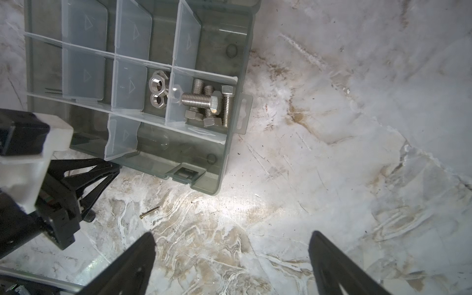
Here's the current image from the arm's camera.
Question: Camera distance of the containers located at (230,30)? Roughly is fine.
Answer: 21 cm

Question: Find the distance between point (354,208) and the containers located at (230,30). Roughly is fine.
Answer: 27 cm

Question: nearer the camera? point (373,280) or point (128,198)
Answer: Point (373,280)

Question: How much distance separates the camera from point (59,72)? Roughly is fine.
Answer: 28 cm

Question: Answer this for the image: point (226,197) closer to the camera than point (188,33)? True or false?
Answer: False

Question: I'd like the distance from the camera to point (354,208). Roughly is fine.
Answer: 22 cm

